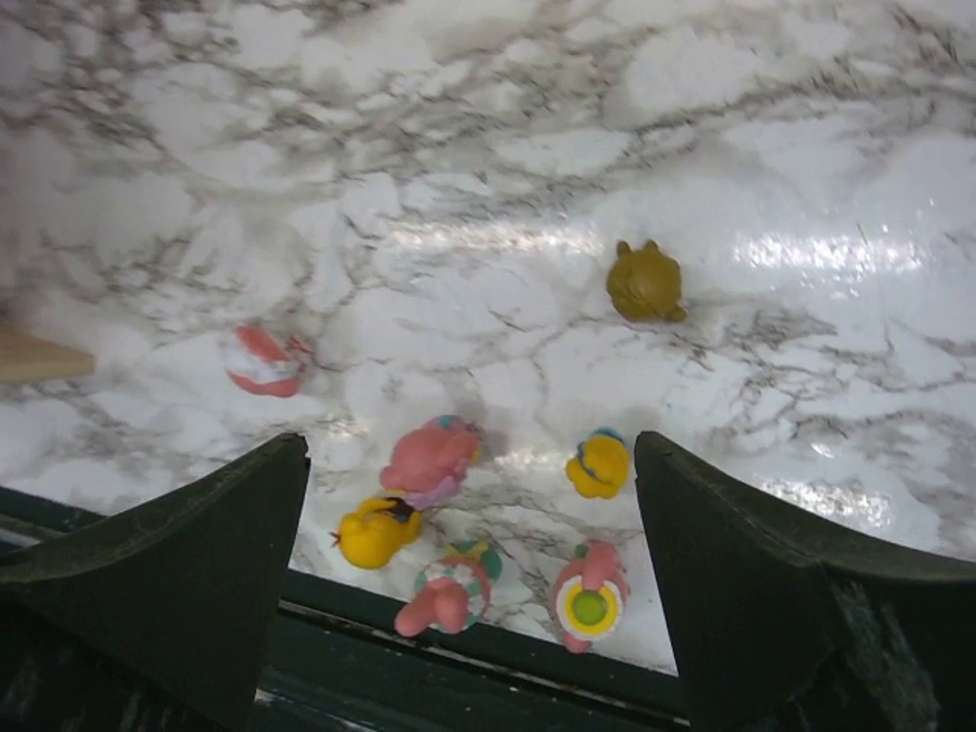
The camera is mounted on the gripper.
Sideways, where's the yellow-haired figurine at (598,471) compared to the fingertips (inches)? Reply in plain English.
The arm's lateral step to align the jaws with the yellow-haired figurine at (598,471) is 2.3 in right.

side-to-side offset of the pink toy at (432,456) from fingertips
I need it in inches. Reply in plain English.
The arm's lateral step to align the jaws with the pink toy at (432,456) is 1.0 in left.

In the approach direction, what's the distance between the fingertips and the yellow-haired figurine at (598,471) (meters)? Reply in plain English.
The forward offset of the yellow-haired figurine at (598,471) from the gripper's fingertips along the gripper's pointing direction is 0.070 m.

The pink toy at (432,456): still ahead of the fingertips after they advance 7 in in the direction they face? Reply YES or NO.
NO

